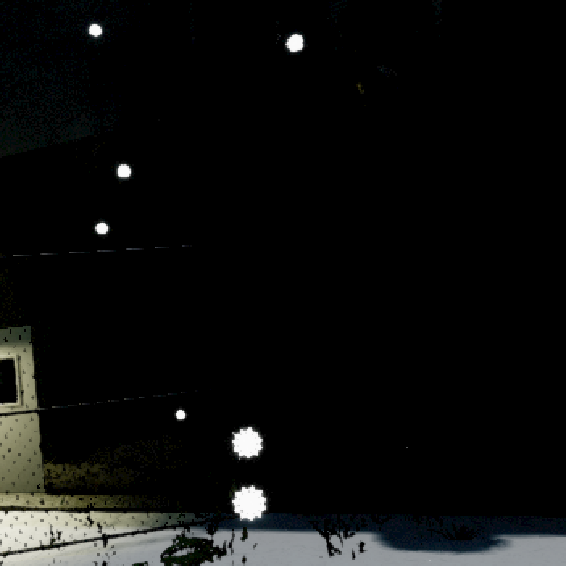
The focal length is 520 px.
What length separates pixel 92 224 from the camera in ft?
22.9

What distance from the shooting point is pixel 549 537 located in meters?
4.59

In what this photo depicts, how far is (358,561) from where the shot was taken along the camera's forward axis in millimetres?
3853

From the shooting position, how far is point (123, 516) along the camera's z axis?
5877 millimetres

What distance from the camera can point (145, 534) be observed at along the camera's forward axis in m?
5.02

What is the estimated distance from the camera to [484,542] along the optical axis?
14.5 feet
